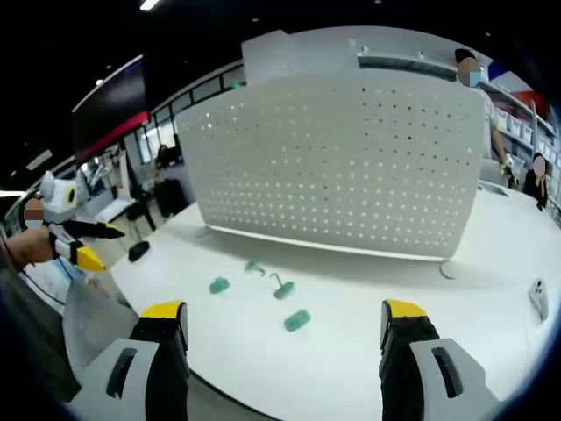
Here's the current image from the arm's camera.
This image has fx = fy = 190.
[request] What's the range from the camera to the point at (278, 338)? Answer in cm. No need to be exact. Answer in JSON.
[reply] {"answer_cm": 25}
[request] The point at (408, 172) and the point at (389, 354): which one is nearer to the camera? Answer in JSON.
[reply] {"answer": "point at (389, 354)"}
[request] How far is it from the point at (408, 172) over to the point at (389, 354)? Answer in cm. No need to be exact. Answer in JSON.
[reply] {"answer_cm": 30}
[request] Using depth, how far is the point at (188, 283) from the point at (380, 288)? Answer in cm. No need to be exact. Answer in JSON.
[reply] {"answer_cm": 41}
[request] Let me know the depth of the point at (211, 110). Answer in cm. No need to be exact. Answer in JSON.
[reply] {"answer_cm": 35}
[request] Estimate, in the real 3D scene, the distance from the point at (278, 338) to the point at (211, 110). Answer in cm. No need to be exact. Answer in JSON.
[reply] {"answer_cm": 48}
[request] What's the range from the camera to the point at (188, 283)? Answer in cm. No need to be exact. Answer in JSON.
[reply] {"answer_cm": 37}
[request] What distance separates the point at (380, 288) from the camera? Answer in cm. No need to be exact. Answer in JSON.
[reply] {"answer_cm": 30}
